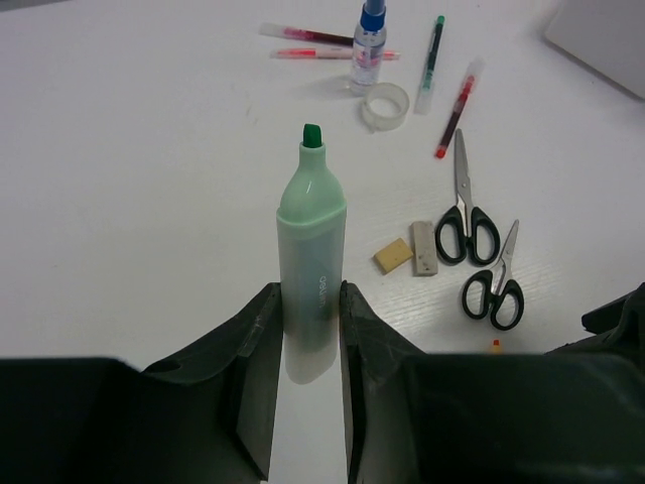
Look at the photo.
the point at [597, 240] depth estimate: 39.7 cm
the point at [502, 401] depth estimate: 3.1 cm
the point at [449, 69] depth estimate: 46.0 cm
the point at [419, 225] depth estimate: 39.0 cm
the point at [298, 277] depth estimate: 12.7 cm
the point at [295, 353] depth estimate: 15.0 cm
measured distance the point at [449, 69] to the point at [298, 277]: 42.8 cm
